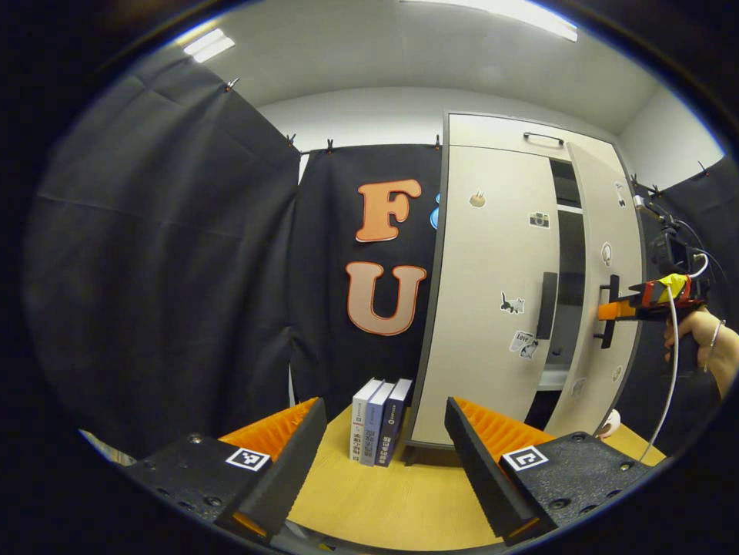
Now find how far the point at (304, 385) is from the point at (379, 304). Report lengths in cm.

60

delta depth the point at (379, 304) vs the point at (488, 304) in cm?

57

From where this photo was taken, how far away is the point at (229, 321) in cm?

72

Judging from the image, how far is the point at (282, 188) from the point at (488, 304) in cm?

99

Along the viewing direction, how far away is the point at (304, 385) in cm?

107

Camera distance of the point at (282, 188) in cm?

101

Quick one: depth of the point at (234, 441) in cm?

8

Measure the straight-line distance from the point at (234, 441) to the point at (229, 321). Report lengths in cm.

77

